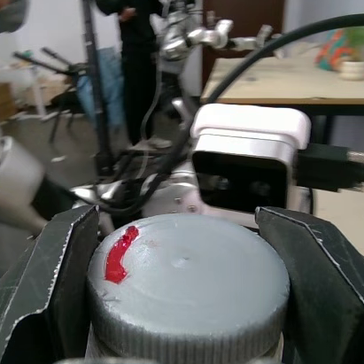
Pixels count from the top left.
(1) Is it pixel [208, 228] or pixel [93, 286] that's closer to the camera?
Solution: pixel [93, 286]
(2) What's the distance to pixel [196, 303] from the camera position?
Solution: 70mm
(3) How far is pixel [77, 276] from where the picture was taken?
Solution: 70mm
